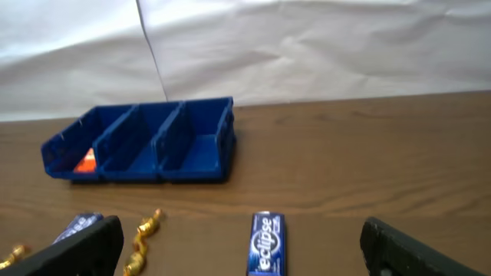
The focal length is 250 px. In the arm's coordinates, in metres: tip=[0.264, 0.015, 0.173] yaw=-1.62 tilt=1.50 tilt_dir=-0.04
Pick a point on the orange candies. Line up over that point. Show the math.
Orange candies: at (85, 162)
Going straight down, the gripper lands: below the picture
Offset right in the picture ≈ -0.309 m
Offset up in the picture ≈ 0.278 m
Picture right, in the arm's axes = (cos(yaw), sin(yaw)) = (cos(-1.62), sin(-1.62)) = (-0.049, -0.999)
Picture up, in the arm's axes = (-sin(yaw), cos(yaw)) = (0.999, -0.049)
Move = offset right * picture right + offset up * picture up = -0.309 * (-0.049, -0.999) + 0.278 * (0.999, -0.049) = (0.293, 0.295) m
Goal = tip + move = (0.264, 0.015) + (0.293, 0.295) = (0.557, 0.310) m
Distance to move = sqrt(0.293^2 + 0.295^2) = 0.416 m
Lined up already (within 0.02 m)? 0.416 >= 0.02, so no
